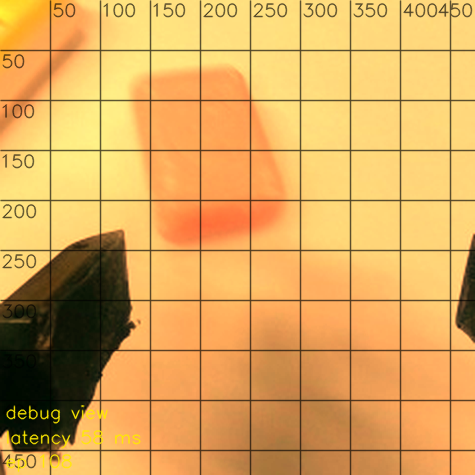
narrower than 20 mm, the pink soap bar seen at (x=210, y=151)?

No.

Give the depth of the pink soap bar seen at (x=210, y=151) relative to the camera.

172 mm.

